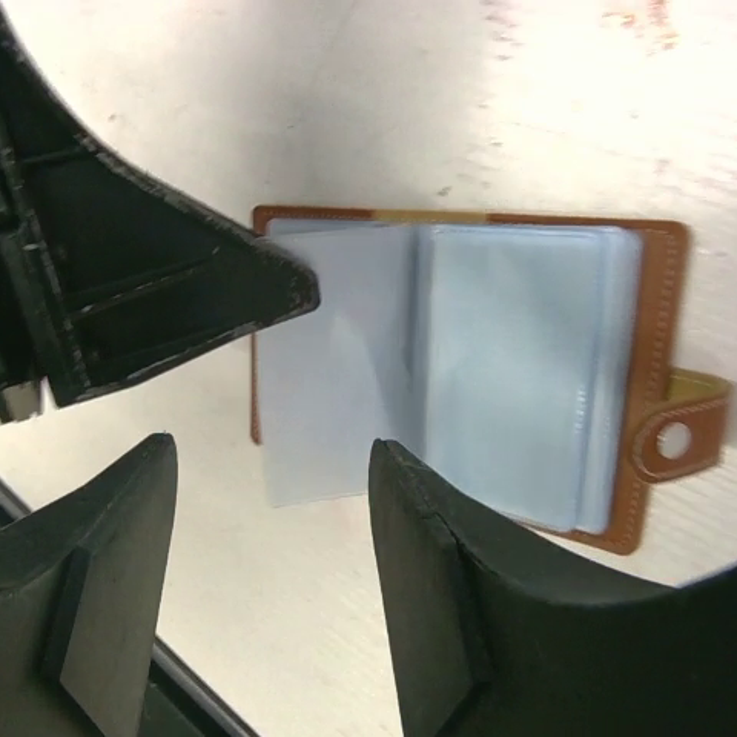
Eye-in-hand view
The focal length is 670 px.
side shift to align with the card holder at [665, 415] ... 4 inches to the right.
